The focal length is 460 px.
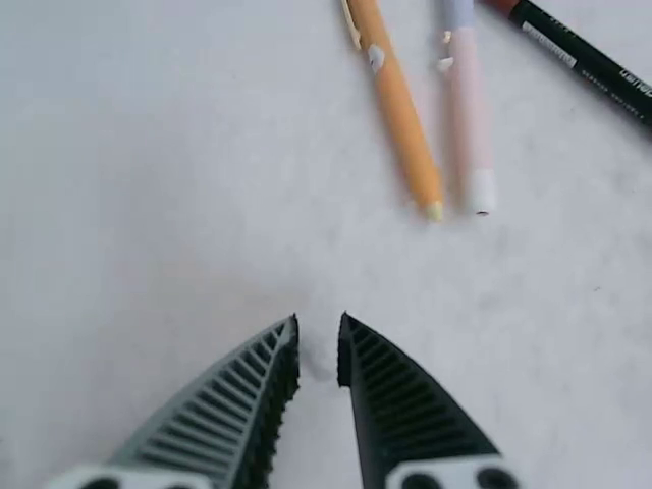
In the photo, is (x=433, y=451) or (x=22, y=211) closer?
(x=433, y=451)

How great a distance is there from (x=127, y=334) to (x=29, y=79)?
149 millimetres

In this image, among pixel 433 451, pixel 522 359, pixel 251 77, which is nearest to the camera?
pixel 433 451

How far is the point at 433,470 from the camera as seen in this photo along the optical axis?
0.244 ft

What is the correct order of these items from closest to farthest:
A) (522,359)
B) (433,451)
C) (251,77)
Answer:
(433,451) → (522,359) → (251,77)

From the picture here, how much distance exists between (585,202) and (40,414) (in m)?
0.216

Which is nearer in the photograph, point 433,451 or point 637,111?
point 433,451

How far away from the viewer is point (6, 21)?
0.824 ft

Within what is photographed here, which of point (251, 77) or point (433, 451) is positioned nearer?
point (433, 451)

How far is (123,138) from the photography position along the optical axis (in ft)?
0.689

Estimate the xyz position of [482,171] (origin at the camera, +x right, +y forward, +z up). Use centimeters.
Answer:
(5.9, 17.6, 2.7)

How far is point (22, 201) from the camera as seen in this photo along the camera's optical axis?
0.675ft

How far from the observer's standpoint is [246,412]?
0.316 feet

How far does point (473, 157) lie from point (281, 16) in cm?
11.7

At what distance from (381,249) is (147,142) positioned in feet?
0.384

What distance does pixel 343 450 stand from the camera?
0.152 metres

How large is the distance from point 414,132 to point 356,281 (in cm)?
6.4

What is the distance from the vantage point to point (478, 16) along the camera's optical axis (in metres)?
0.205

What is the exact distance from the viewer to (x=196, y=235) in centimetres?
18.8

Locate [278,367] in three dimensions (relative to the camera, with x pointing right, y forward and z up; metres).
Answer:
(-0.012, 0.110, -0.030)

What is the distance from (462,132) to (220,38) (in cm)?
12.5

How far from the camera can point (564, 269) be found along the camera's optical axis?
0.162m

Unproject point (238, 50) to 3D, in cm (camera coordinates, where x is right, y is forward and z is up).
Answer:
(-4.2, 21.8, 9.1)
